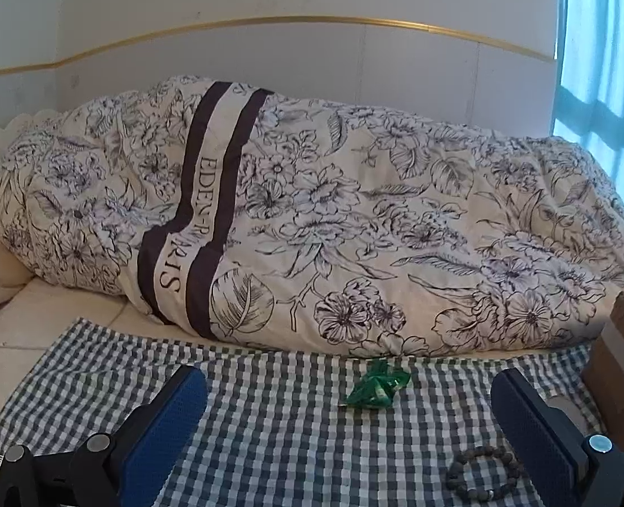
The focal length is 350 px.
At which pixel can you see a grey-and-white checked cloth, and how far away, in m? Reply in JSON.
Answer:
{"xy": [277, 493], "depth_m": 0.276}

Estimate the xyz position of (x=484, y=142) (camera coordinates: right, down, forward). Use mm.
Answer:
(380, -255, 679)

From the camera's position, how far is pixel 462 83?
3.313 feet

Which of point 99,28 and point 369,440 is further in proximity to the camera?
point 99,28

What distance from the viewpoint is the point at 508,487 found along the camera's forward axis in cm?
25.2

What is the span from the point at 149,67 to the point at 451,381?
1376 mm

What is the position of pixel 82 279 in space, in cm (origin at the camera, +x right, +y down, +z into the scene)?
(-41.6, 3.9, 52.5)

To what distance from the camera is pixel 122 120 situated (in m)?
0.692

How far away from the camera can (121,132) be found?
2.230ft

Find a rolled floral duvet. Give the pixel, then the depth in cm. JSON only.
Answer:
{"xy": [334, 235], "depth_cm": 58.6}

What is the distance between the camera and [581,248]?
19.14 inches

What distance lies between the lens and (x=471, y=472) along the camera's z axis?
0.280m

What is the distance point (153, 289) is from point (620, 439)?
658 mm

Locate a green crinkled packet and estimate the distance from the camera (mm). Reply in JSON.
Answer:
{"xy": [376, 386], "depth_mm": 366}

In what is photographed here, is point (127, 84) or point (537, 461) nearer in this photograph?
point (537, 461)

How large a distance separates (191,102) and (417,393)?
0.704 m

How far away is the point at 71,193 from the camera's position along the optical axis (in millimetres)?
560

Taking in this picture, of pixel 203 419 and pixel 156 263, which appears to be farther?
pixel 156 263

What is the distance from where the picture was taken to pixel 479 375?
0.398m

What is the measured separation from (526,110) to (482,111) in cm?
18.5

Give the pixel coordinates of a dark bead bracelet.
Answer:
[483, 471]
